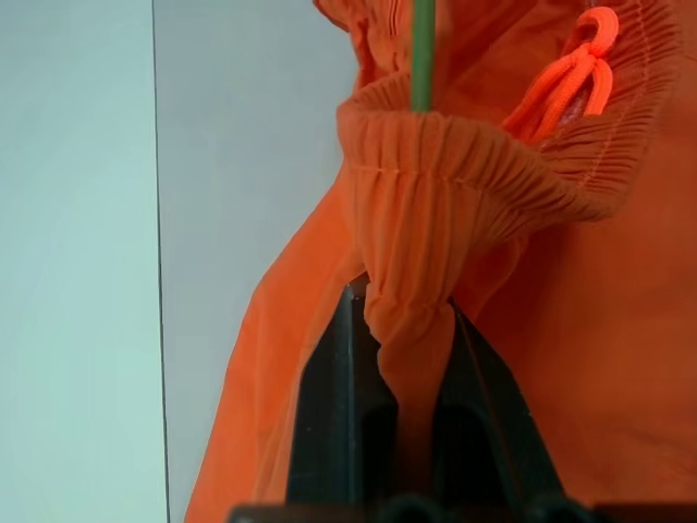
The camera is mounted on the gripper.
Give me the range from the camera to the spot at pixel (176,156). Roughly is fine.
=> About 34 cm.
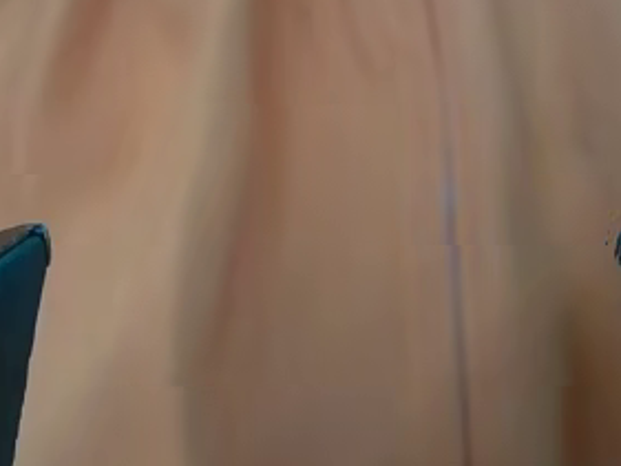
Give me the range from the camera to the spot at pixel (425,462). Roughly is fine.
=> About 13 cm.
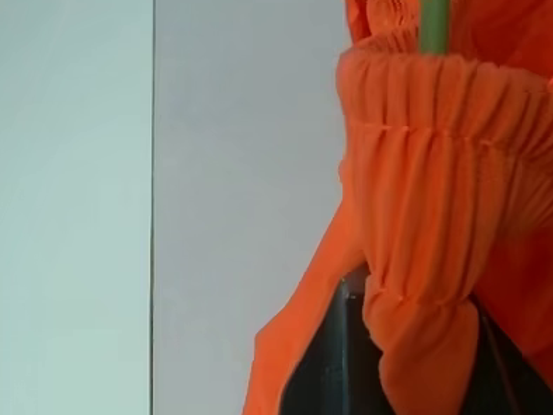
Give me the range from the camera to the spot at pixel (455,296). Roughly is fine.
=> About 6 cm.
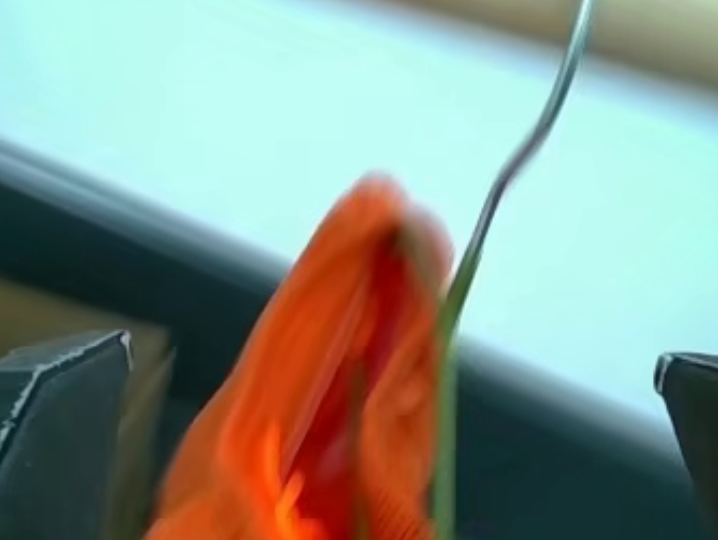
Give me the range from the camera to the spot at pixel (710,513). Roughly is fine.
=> About 10 cm.
